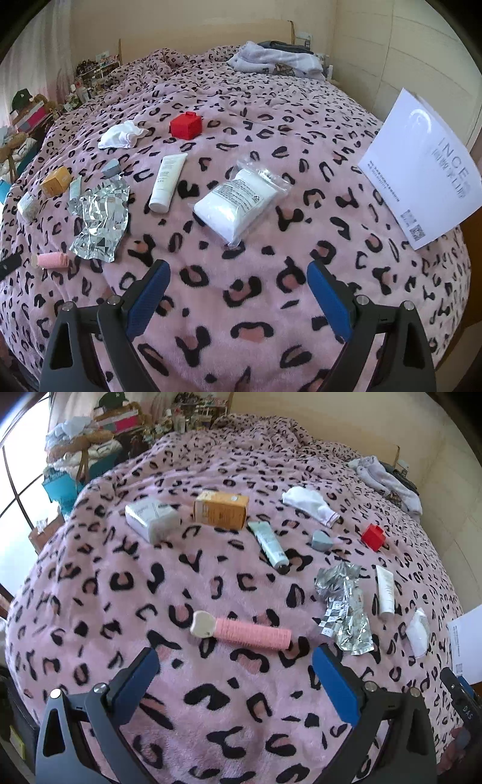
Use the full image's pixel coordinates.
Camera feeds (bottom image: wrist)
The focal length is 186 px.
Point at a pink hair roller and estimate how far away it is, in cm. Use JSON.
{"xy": [255, 632], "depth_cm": 19.0}
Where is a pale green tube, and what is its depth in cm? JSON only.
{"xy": [269, 545], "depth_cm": 26.5}
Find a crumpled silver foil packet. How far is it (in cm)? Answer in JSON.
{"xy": [343, 608], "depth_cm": 20.1}
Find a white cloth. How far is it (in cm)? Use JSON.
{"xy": [310, 505], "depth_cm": 32.3}
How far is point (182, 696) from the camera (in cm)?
15.6
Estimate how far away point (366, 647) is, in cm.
19.2
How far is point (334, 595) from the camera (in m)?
0.218
